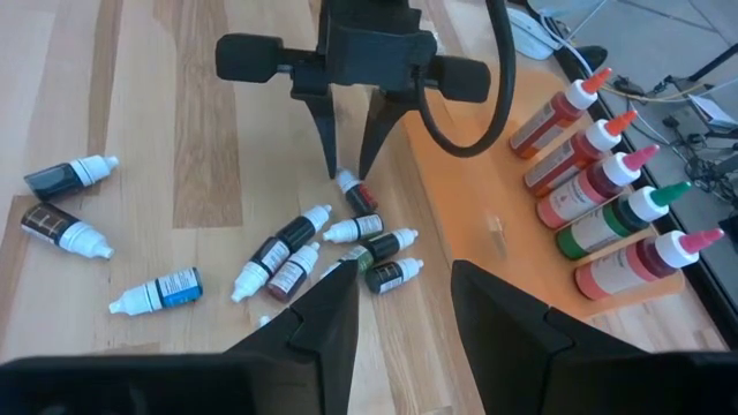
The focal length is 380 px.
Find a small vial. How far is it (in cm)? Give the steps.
Pixel: (50, 224)
Edges: (62, 247), (76, 218)
Size in pixels = sqrt((76 - 62)**2 + (247 - 218)**2) = 32 px
Real size ~ 1.8 cm
Distance = focal length * real size / size in pixels = 380 * 1.8 / 32 = 21.4 cm
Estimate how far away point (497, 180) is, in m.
0.40
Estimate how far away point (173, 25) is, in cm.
33.9
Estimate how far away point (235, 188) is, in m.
0.28
